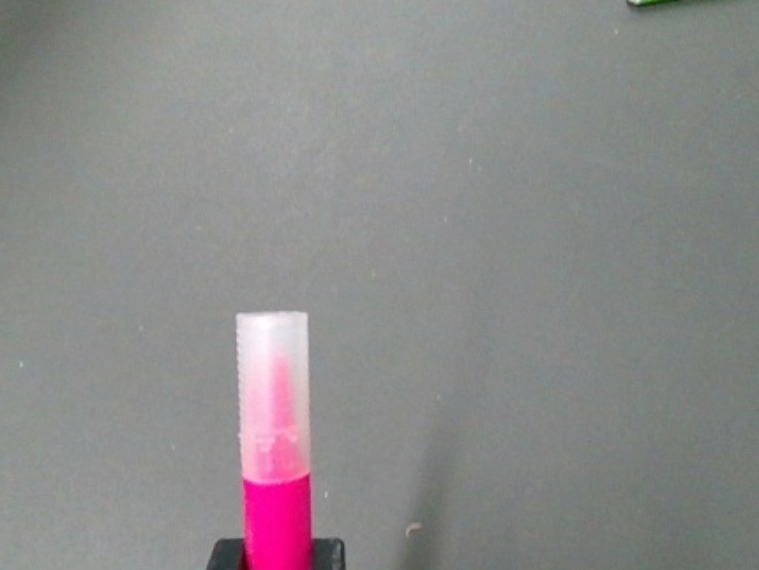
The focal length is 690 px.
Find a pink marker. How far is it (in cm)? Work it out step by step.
Location: (274, 505)
Opposite edges: (245, 542), (309, 539)
Size in pixels = sqrt((309 - 245)**2 + (542 - 539)**2) = 64 px
True size ~ 1.4 cm
Depth = focal length * true size / size in pixels = 690 * 1.4 / 64 = 15.1 cm
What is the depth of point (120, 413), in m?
0.359
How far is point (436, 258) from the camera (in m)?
0.407
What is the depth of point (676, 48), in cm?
49.5
